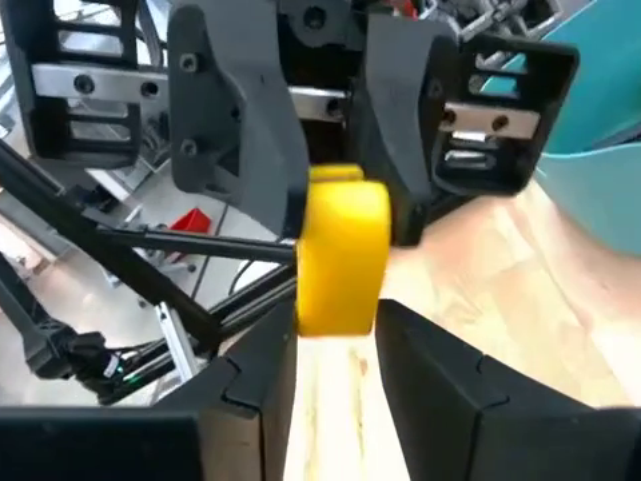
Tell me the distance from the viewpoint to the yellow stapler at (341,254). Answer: 8.9 cm
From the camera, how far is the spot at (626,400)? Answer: 26.9 cm
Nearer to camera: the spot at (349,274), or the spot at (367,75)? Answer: the spot at (349,274)
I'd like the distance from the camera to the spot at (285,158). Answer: 8.7 cm
